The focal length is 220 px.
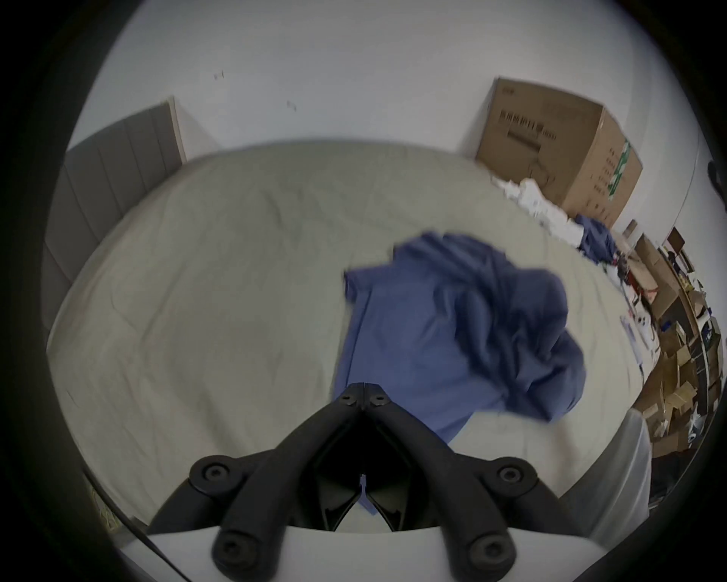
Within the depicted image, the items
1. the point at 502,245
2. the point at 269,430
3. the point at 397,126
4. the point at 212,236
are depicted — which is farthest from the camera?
the point at 397,126

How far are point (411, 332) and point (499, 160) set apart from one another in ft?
3.237

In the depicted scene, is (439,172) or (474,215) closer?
(474,215)

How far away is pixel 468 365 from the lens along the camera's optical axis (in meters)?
0.199

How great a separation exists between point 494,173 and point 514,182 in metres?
0.116

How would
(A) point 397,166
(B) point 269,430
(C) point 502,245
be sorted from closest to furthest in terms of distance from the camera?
1. (B) point 269,430
2. (C) point 502,245
3. (A) point 397,166

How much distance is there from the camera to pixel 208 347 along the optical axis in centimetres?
18.8

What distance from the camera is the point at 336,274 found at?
10.62 inches

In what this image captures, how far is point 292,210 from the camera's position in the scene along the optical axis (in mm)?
362

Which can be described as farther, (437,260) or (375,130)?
(375,130)

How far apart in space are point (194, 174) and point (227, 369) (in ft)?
2.478

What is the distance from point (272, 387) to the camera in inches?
6.88

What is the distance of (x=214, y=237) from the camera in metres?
0.303

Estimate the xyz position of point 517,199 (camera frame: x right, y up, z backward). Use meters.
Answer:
(0.508, 0.307, -0.550)

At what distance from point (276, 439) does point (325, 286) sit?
0.175 m

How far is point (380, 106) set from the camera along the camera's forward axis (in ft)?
2.305

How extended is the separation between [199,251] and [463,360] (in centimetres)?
40.3

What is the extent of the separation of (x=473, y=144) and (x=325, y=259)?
3.583ft

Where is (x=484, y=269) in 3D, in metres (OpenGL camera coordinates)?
(0.156, 0.029, -0.249)

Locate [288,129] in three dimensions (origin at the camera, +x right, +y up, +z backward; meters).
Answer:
(-0.335, 0.721, -0.735)

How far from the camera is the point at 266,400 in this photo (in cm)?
16.6

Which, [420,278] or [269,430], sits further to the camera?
[420,278]

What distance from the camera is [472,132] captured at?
79.0 centimetres
